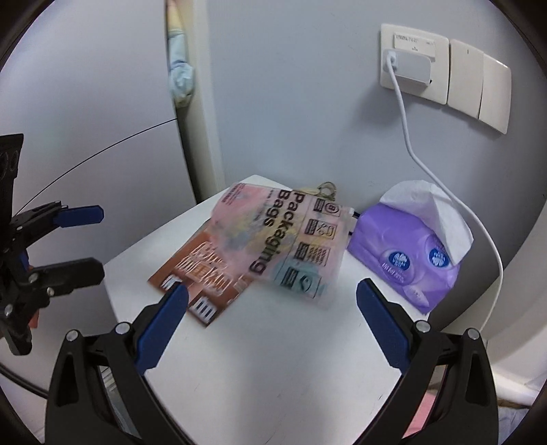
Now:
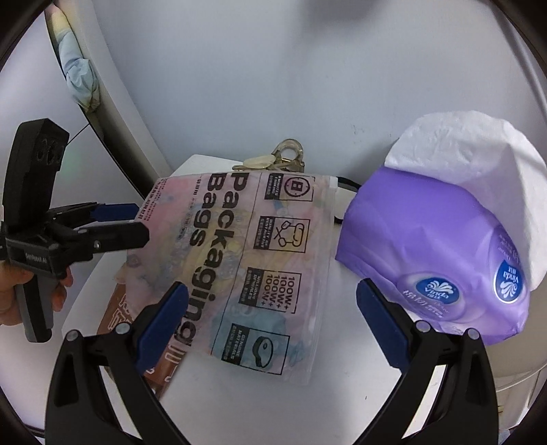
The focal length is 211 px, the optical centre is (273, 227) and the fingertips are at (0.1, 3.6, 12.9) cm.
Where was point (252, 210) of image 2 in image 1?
[305, 214]
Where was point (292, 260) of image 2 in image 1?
[325, 242]
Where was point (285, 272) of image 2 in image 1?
[321, 247]
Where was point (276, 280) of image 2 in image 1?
[316, 250]
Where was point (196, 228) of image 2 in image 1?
[267, 216]
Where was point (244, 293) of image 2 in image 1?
[297, 254]
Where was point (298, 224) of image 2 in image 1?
[330, 226]
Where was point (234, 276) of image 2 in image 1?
[291, 245]
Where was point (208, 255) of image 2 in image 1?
[276, 232]
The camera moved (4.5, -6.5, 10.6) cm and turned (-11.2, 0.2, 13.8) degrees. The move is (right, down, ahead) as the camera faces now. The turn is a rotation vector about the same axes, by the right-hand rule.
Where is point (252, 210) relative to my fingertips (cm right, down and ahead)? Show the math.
In image 1: (305, 214)
Lens distortion: small
Corrected for the turn = (305, 214) rotated by (11.2, -0.2, -13.8) degrees = (296, 164)
Parallax in y = 164 - 210 = -46 px
Pixels from centre = 164 - 227 = -63 px
Depth = (focal length · move down - pixels from centre · move ahead) / parallax = (211 · (-6.5) - (-63) · 10.6) / (-46) = (-1371.5 - (-667.8)) / (-46) = -703.7 / (-46) = 15.3 cm
Right of the camera = (x - centre x) · depth / focal length = (252 - 273) · 15.3 / 211 = -1.5 cm
Down from the camera = (y - centre y) · depth / focal length = (210 - 227) · 15.3 / 211 = -1.2 cm
Offset = (right, down, depth) - fingertips = (-1.5, -1.2, 15.3) - (0.1, 3.6, 12.9) = (-1.6, -4.8, 2.4) cm
Between the fingers? no
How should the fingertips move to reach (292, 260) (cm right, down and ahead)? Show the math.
In image 1: (325, 242)
Lens distortion: small
Corrected for the turn = (325, 242) rotated by (11.2, -0.2, -13.8) degrees = (322, 188)
Parallax in y = 188 - 260 = -72 px
Pixels from centre = 188 - 227 = -39 px
Depth = (focal length · move down - pixels from centre · move ahead) / parallax = (211 · (-6.5) - (-39) · 10.6) / (-72) = (-1371.5 - (-413.4)) / (-72) = -958.1 / (-72) = 13.3 cm
Right of the camera = (x - centre x) · depth / focal length = (292 - 273) · 13.3 / 211 = 1.2 cm
Down from the camera = (y - centre y) · depth / focal length = (260 - 227) · 13.3 / 211 = 2.1 cm
Offset = (right, down, depth) - fingertips = (1.2, 2.1, 13.3) - (0.1, 3.6, 12.9) = (1.1, -1.5, 0.4) cm
Between the fingers? maybe
